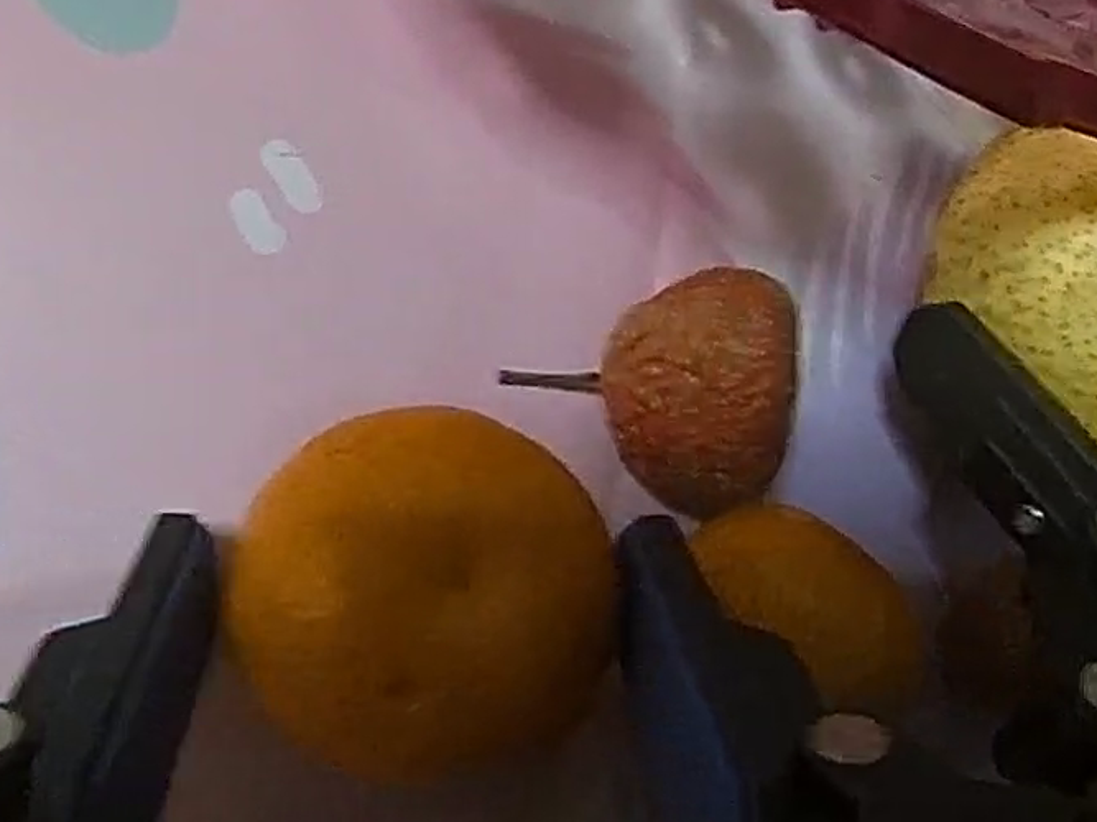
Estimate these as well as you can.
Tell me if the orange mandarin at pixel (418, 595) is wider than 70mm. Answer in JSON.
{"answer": false}

